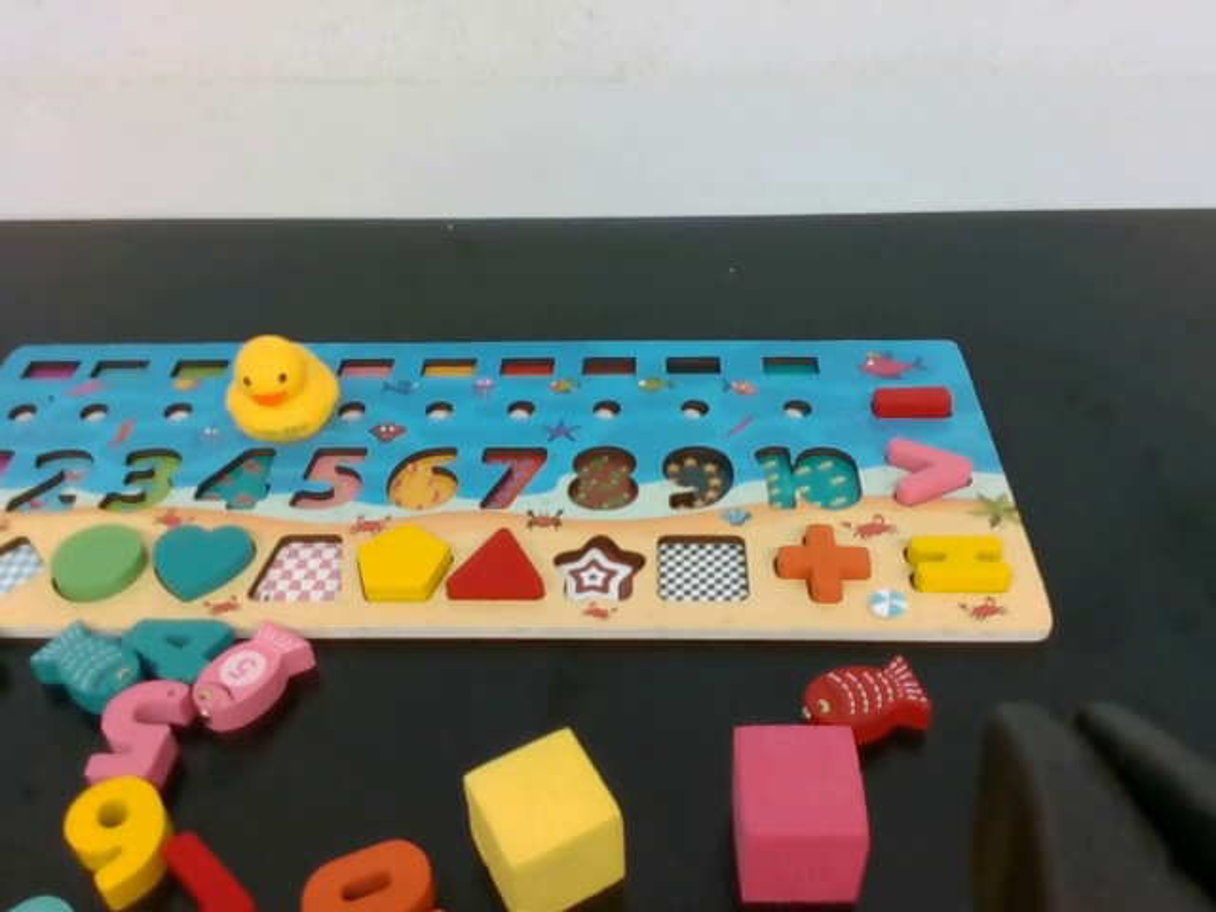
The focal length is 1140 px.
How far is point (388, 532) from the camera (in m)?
0.439
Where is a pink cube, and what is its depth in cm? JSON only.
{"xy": [800, 789], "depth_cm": 30.5}
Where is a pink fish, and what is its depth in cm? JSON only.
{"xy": [242, 683], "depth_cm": 38.6}
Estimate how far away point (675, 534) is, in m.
0.442
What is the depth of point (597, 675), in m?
0.395
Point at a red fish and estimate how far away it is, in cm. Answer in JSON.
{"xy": [871, 702], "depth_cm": 36.6}
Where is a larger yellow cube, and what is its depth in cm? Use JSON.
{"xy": [546, 825], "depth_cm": 30.9}
